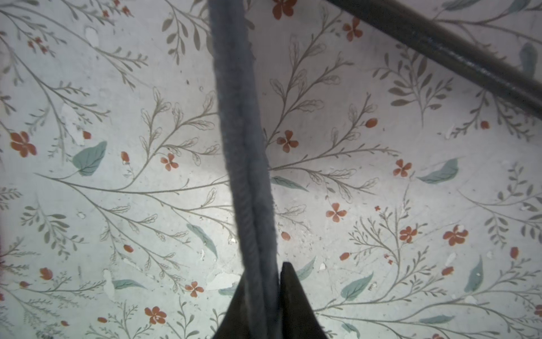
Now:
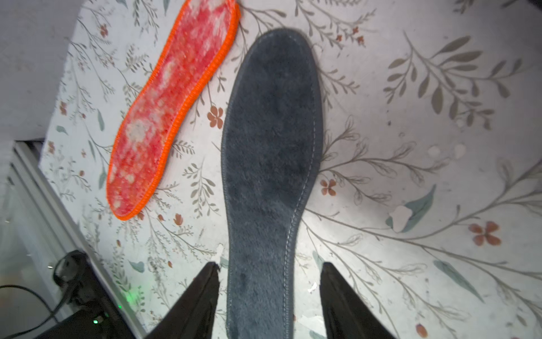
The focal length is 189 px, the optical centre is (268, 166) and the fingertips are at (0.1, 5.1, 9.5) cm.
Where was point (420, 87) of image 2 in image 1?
[194, 40]
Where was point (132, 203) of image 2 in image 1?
out of view
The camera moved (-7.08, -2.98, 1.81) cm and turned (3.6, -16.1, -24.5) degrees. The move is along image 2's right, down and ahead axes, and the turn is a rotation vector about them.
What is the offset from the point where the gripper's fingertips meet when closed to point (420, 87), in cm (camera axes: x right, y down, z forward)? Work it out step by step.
Match in image 1: (194, 40)
Lens distortion: small
With the camera's turn undone = (194, 40) rotated by (-3.6, 16.1, 24.5) degrees = (302, 52)
Parallax in x = 302 - 420 = -118 px
Pixels from centre = 302 - 268 = 34 px
Depth = (focal length · move right - pixels from centre · move ahead) / parallax = (189 · (-7.08) - 34 · 1.81) / (-118) = (-1338.12 - 61.54) / (-118) = -1399.66 / (-118) = 11.9 cm
Right of the camera ≈ 9.6 cm
Down from the camera ≈ -4.6 cm
From the fingertips = (right, down, depth) - fingertips = (9.6, -4.6, 11.9) - (0.1, 5.1, 9.5) = (9.5, -9.7, 2.4) cm
Between the fingers? no
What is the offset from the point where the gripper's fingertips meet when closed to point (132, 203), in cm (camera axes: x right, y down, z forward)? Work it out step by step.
Match in image 1: out of view, so can't triangulate
Depth by eye ≈ 20.6 cm
Right of the camera ≈ -14.8 cm
Down from the camera ≈ 3.8 cm
From the fingertips = (right, down, depth) - fingertips = (-14.8, 3.8, 20.6) - (0.1, 5.1, 9.5) = (-14.9, -1.3, 11.1) cm
Between the fingers? no
